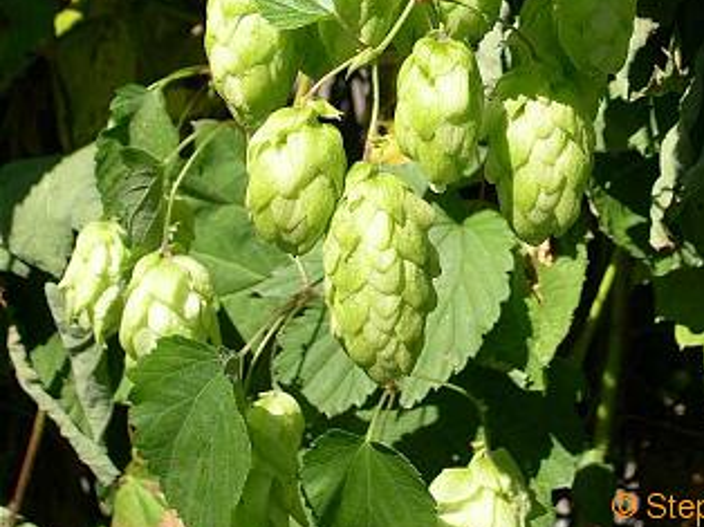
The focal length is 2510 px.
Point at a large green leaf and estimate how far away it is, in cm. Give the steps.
Position in the image: (462, 294)
Edges: (418, 402), (489, 209)
Size in pixels = √((489 − 418)² + (402 − 209)²) = 206 px
Actual size ≈ 4.5 cm
Depth = focal length × actual size ÷ size in pixels = 2510 × 4.5 ÷ 206 = 54.8 cm
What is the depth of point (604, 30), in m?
0.461
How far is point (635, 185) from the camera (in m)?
0.581
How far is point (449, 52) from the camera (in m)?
0.450
